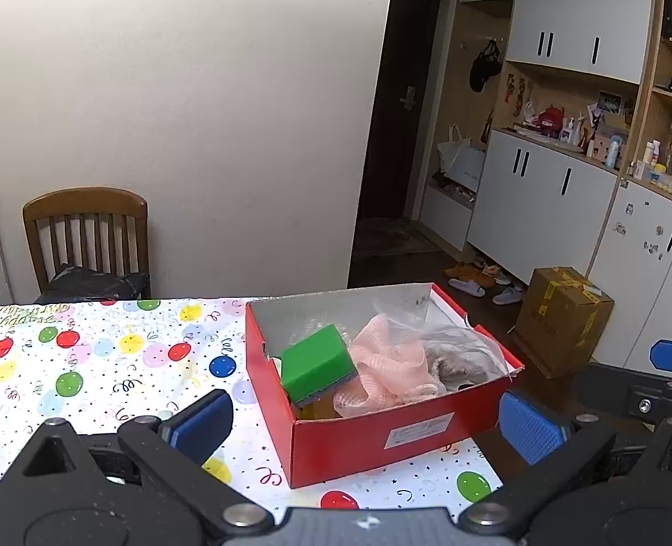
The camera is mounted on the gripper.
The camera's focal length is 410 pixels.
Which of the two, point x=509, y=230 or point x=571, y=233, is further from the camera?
The farther one is point x=509, y=230.
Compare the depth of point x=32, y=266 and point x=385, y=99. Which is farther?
Farther: point x=385, y=99
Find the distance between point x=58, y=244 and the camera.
1.15 m or so.
